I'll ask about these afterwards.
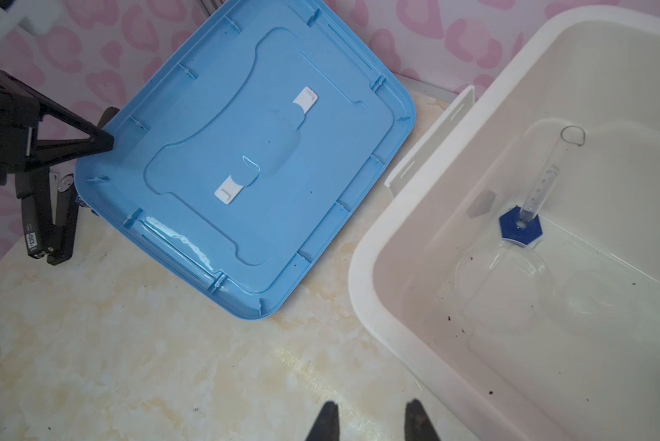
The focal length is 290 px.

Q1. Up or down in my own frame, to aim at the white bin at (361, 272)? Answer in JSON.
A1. {"estimate": "up"}

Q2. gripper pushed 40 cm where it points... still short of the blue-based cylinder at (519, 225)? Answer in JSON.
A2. {"estimate": false}

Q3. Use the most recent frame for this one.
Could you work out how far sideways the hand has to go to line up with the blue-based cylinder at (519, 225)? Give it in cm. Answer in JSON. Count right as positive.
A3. {"right_cm": 16.6}

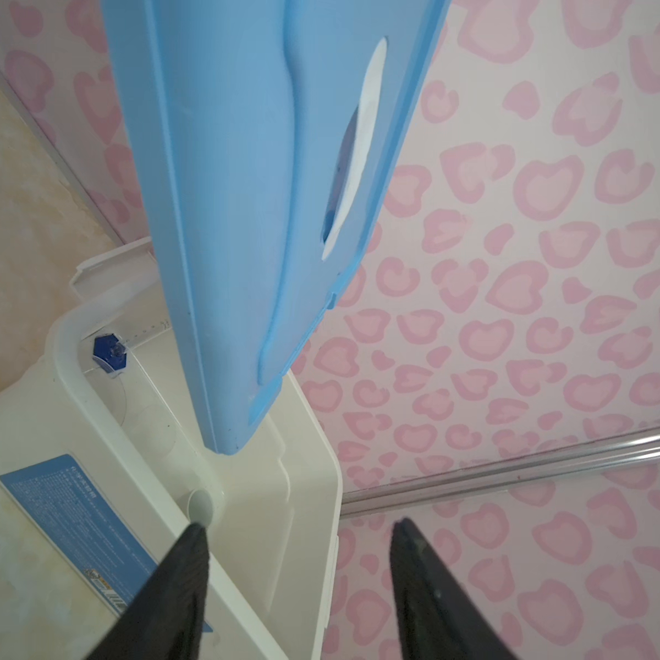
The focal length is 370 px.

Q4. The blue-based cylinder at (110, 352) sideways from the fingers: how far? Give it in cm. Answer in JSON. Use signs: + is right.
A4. {"right_cm": -21.2}

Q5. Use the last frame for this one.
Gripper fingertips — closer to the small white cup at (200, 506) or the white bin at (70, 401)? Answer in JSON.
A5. {"estimate": "white bin"}

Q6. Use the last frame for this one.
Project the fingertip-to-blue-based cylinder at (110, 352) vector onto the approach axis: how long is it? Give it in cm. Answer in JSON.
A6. {"estimate_cm": 30.9}

